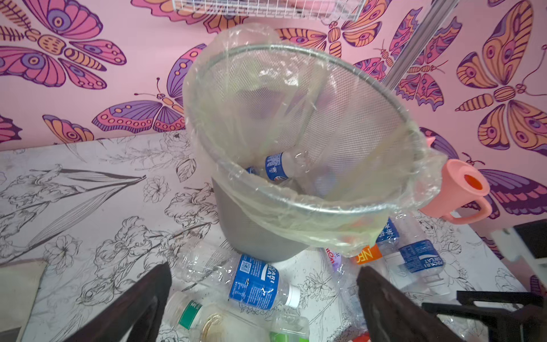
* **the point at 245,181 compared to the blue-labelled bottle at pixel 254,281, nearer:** point at 245,181
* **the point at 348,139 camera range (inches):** 12.8
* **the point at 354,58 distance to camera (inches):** 22.7
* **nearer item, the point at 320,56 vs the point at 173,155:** point at 320,56
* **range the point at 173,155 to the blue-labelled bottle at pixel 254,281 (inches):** 13.8
